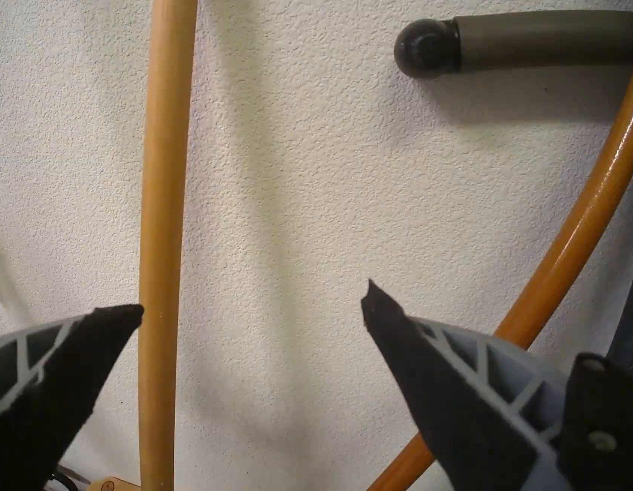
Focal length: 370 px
The camera depth at the plain stick at (164, 213) is 0.243 m.
Of the two, the point at (343, 482) and the point at (18, 278), the farther is the point at (343, 482).
Going straight from the point at (514, 262) to the plain stick at (164, 213) covers 0.279 m.
As the crow flies, the point at (18, 278) to the point at (343, 482) is 0.517 m.
Seen from the camera, the point at (514, 262) lies at a depth of 0.309 m.
